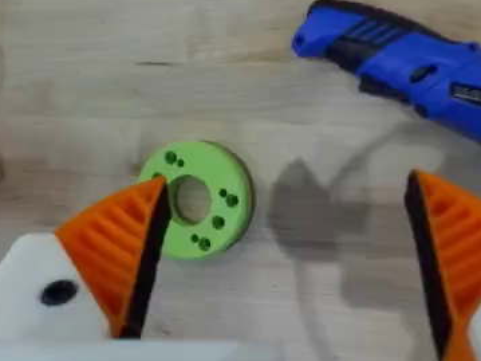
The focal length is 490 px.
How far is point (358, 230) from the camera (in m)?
0.35
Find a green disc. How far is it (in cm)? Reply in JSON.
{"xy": [198, 160], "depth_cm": 36.1}
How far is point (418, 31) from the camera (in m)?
0.31
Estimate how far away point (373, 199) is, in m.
0.35
